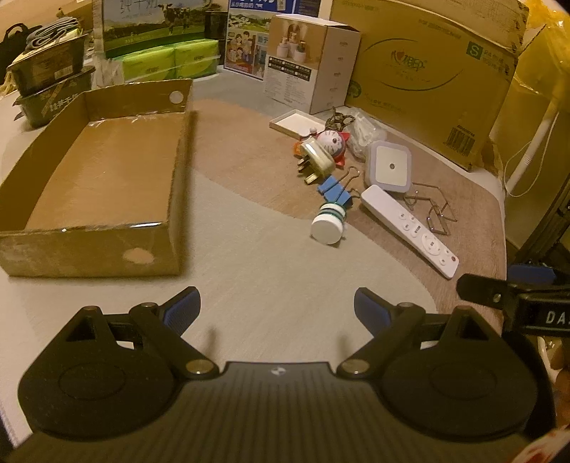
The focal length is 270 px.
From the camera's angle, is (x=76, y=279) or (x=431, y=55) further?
(x=431, y=55)

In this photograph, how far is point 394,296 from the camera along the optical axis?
0.754 feet

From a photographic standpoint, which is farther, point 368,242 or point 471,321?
point 368,242

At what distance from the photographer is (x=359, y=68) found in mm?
470

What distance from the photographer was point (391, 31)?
0.377m

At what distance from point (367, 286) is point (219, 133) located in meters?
0.302

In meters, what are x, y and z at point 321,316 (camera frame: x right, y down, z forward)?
(0.036, 0.074, 0.209)

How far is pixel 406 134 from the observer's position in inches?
19.22

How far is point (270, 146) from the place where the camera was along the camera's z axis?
1.221 feet

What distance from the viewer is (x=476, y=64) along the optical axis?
0.309 m

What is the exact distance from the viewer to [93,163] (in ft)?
0.970

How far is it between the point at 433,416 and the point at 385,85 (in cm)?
56.3

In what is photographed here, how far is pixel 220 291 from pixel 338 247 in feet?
0.406

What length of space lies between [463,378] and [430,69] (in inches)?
20.76

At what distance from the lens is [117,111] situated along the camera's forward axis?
0.378 m

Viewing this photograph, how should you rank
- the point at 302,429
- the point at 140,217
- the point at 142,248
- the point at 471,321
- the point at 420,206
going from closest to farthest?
the point at 302,429, the point at 471,321, the point at 142,248, the point at 140,217, the point at 420,206

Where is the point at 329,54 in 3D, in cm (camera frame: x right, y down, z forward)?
(9.0, -30.1, 39.2)
